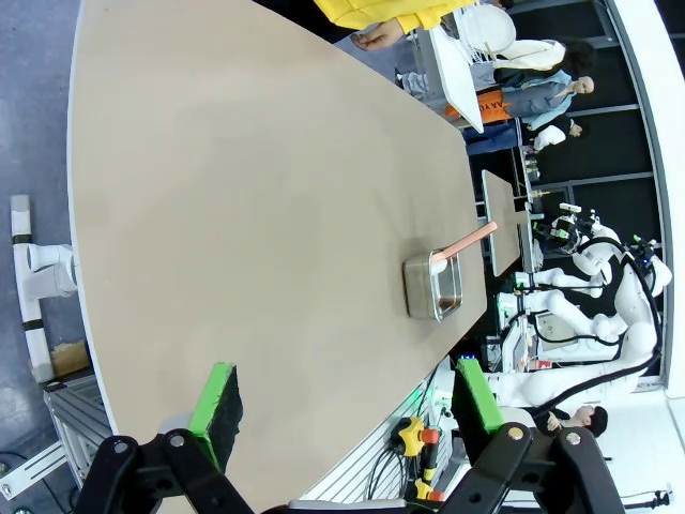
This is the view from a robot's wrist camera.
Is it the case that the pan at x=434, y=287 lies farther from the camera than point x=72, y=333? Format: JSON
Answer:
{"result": false}
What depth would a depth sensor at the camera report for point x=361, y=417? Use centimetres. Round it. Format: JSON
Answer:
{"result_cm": 52}
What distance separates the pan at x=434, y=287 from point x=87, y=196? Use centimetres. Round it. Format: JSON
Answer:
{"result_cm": 54}
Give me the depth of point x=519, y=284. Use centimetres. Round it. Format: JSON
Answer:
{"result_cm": 253}
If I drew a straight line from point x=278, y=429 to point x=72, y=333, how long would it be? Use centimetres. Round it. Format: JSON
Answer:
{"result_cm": 84}
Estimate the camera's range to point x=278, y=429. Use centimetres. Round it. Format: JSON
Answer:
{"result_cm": 38}
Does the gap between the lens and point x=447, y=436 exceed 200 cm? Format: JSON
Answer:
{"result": false}
